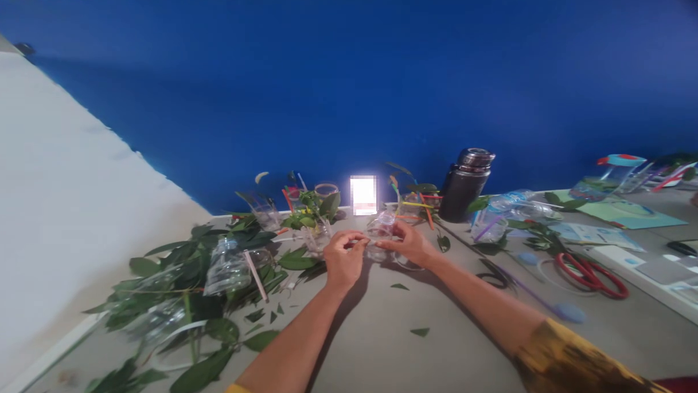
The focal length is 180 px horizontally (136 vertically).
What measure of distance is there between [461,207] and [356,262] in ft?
1.16

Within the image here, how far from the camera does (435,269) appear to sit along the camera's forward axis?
0.31 m

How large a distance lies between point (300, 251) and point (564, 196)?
856 millimetres

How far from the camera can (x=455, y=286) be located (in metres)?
0.29

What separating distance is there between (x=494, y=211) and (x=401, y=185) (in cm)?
33.2

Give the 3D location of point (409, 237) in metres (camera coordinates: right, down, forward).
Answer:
(0.120, 0.107, 0.349)

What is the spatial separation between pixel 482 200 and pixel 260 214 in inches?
23.89

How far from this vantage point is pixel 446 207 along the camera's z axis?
50.2 cm

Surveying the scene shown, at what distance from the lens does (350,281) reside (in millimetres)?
309

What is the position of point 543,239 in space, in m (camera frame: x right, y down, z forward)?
(0.477, 0.142, 0.408)

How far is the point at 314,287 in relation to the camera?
38.3cm

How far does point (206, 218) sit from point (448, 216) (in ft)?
2.45

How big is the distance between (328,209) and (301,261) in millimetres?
181

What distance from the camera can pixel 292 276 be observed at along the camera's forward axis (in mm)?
408

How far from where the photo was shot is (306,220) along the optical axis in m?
0.35

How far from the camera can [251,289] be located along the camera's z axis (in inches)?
15.29

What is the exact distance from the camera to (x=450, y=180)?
0.43 meters

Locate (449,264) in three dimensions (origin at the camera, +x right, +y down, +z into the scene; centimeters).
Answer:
(17.3, 15.6, 30.1)
